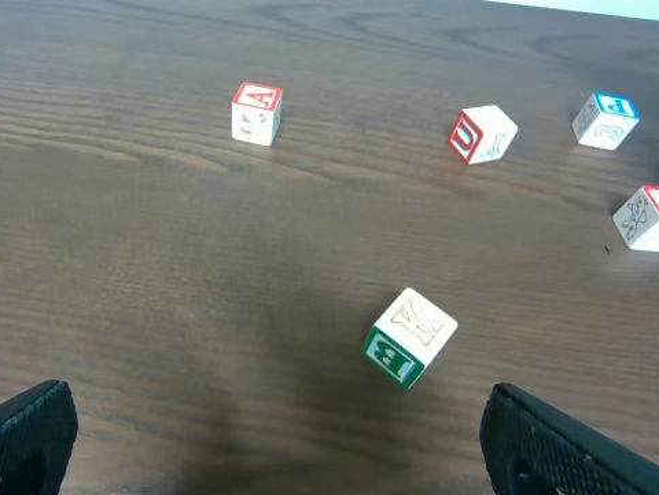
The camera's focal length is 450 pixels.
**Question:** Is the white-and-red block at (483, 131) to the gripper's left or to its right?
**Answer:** right

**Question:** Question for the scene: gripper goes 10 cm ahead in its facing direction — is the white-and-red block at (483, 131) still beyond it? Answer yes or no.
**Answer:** yes

